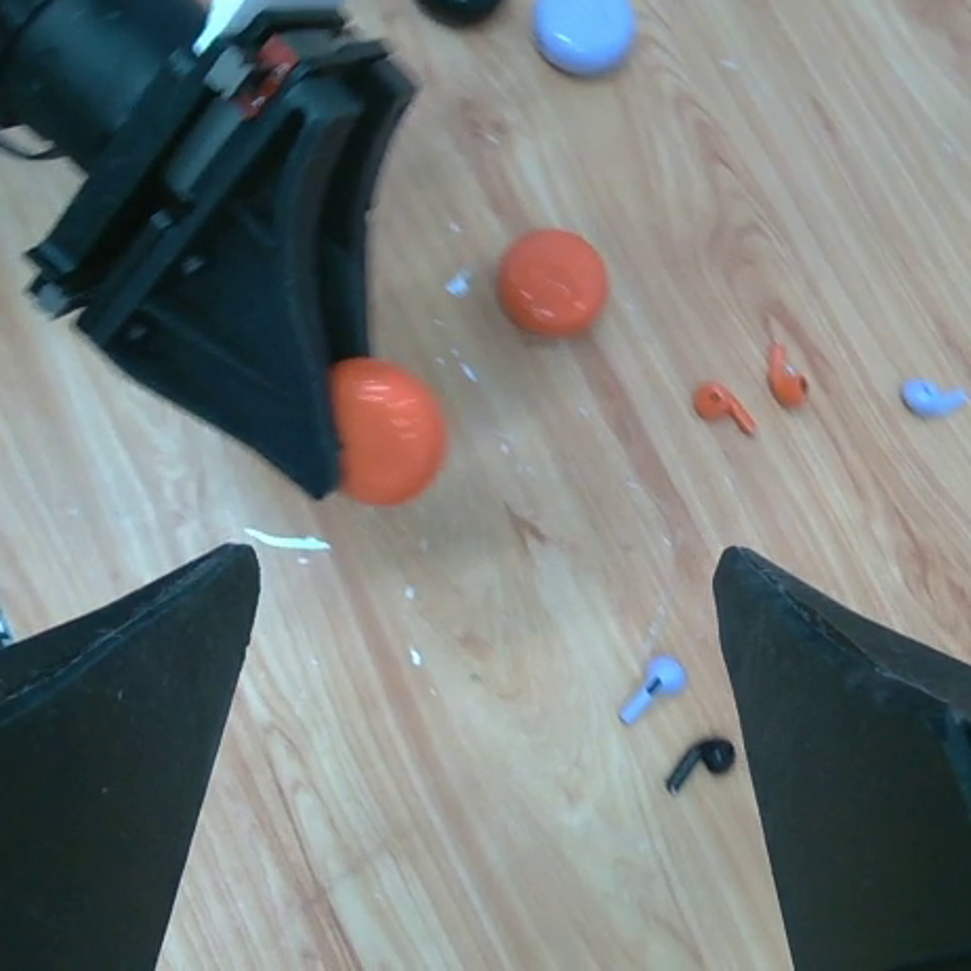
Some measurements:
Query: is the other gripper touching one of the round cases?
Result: yes, an orange one
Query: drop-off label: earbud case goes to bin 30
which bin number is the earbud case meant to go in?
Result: bin 30
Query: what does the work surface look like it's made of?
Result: wood or wood-effect laminate
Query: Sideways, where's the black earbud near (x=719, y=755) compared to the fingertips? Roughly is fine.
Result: Estimate: 4 in right.
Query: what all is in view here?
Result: Black gripper parts, rounded orange, lilac and black cases, and loose orange, lilac and black earbuds on a wood-grain surface.
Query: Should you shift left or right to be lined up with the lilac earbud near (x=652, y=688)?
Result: I'd say right.
